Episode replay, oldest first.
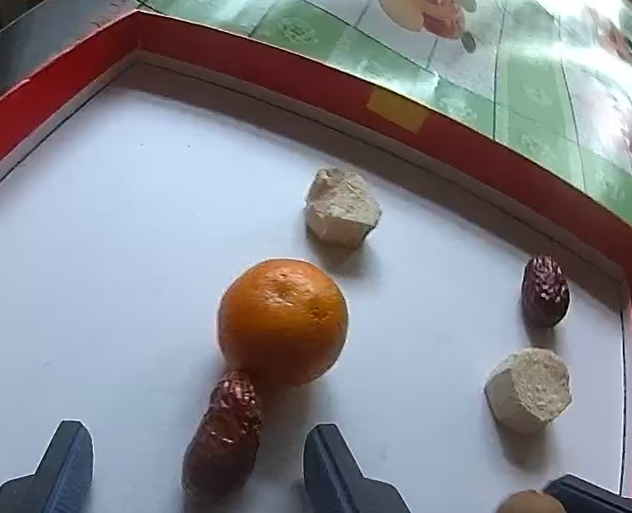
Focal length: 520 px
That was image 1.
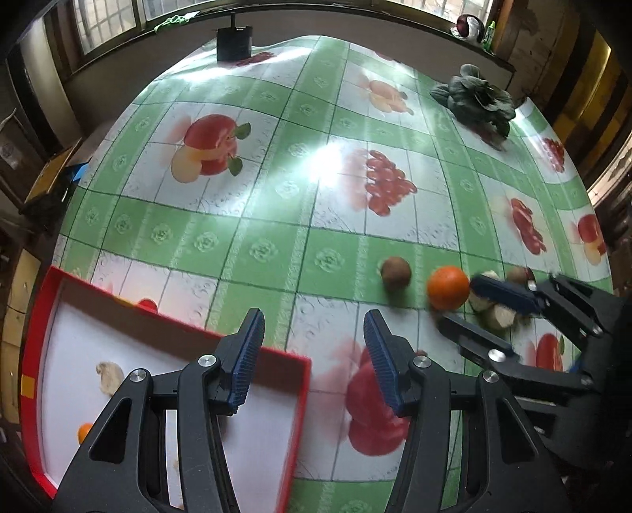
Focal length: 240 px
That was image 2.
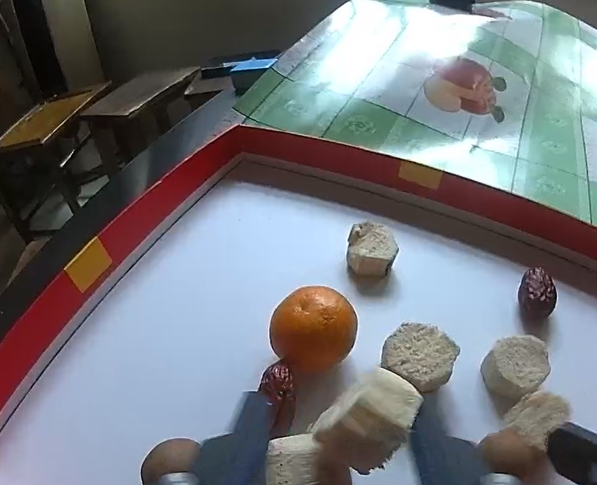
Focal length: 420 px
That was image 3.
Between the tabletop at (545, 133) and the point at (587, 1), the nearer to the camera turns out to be the tabletop at (545, 133).
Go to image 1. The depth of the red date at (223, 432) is 11.0 centimetres.
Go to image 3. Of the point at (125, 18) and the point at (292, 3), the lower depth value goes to the point at (292, 3).
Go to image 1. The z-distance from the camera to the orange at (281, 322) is 12.2 centimetres.
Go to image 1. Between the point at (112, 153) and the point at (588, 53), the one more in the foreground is the point at (112, 153).
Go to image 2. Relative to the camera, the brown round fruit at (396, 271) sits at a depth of 16.9 centimetres.
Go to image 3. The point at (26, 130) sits 121.2 centimetres from the camera.
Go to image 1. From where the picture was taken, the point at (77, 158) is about 18.1 centimetres away.
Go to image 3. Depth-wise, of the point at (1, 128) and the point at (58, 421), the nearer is the point at (58, 421).
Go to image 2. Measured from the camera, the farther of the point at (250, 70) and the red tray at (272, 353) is the point at (250, 70).
